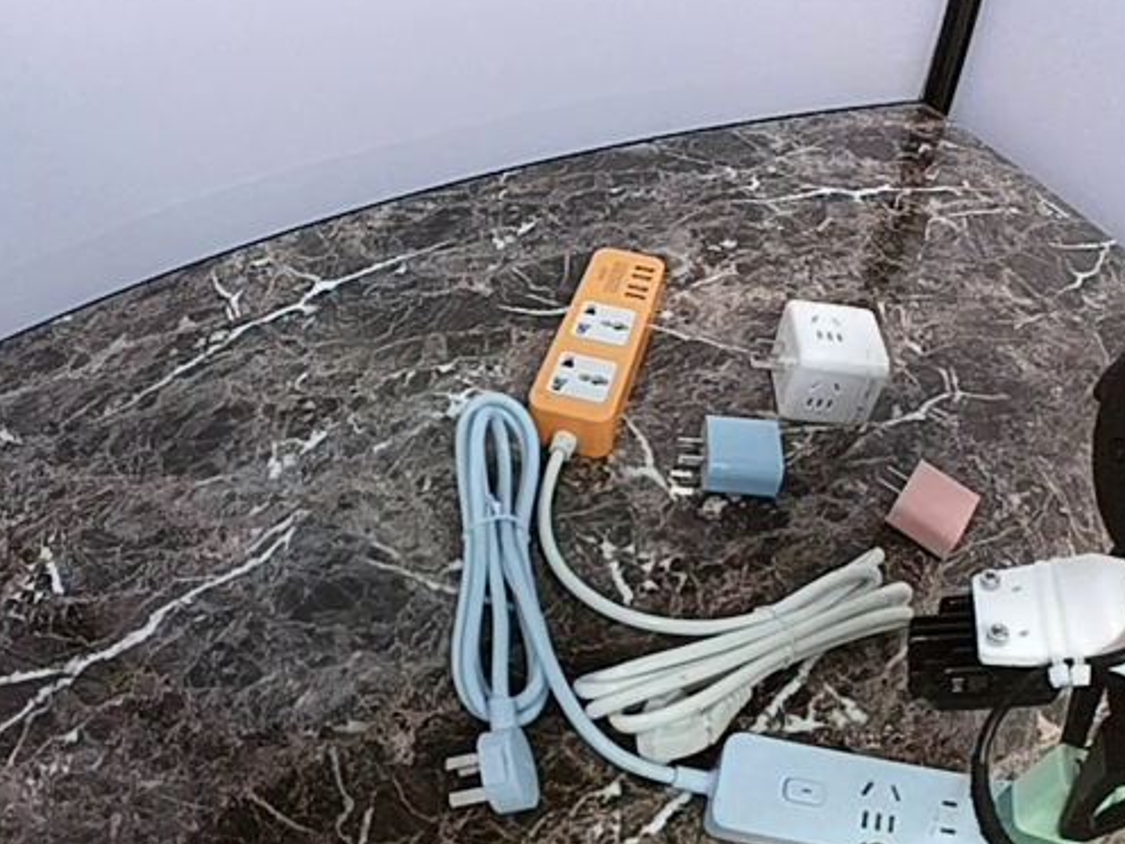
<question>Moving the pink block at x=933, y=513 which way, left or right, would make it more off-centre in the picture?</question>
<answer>Right</answer>
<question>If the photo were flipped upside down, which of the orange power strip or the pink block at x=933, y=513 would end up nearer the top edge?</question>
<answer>The pink block</answer>
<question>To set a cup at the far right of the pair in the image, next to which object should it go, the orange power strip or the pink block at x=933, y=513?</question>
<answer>The pink block</answer>
